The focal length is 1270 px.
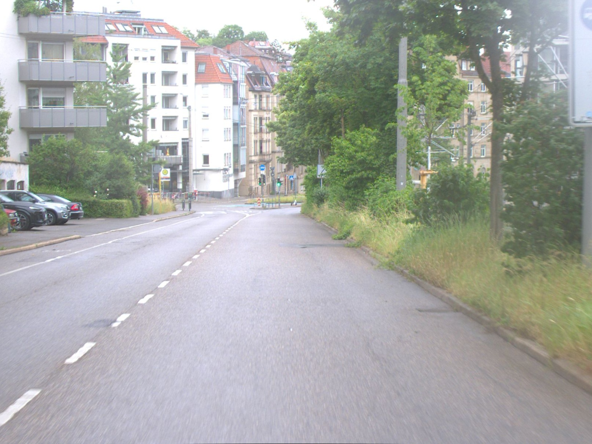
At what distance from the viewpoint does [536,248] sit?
15.0 metres

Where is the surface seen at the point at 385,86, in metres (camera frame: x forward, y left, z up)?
(41.08, -2.90, 4.38)

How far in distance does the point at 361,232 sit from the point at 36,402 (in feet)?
109

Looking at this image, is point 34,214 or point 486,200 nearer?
point 486,200

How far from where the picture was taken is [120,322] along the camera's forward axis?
46.6 feet

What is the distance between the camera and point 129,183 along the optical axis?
244ft

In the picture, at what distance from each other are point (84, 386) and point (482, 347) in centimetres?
452

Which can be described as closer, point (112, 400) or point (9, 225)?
point (112, 400)

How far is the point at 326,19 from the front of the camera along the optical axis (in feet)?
164

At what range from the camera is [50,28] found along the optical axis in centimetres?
7610

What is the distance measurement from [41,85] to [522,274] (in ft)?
215

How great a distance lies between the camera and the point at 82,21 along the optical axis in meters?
77.4

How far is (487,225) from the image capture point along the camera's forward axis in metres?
22.9

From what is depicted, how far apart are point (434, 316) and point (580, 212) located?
2214 millimetres

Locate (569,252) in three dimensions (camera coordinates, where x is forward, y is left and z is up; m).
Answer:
(15.66, -3.38, -0.38)

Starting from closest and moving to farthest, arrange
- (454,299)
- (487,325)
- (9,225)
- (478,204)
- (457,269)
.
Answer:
1. (487,325)
2. (454,299)
3. (457,269)
4. (478,204)
5. (9,225)

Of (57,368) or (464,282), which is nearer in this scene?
(57,368)

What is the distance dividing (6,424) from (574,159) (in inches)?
321

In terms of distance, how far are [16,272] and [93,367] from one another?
13.4 meters

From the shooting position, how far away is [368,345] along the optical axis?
1286 centimetres

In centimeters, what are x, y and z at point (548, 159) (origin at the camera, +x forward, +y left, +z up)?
(1411, -280, 69)

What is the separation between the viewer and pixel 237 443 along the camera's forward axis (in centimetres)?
779

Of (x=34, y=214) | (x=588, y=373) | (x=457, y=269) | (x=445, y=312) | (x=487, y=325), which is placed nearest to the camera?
(x=588, y=373)
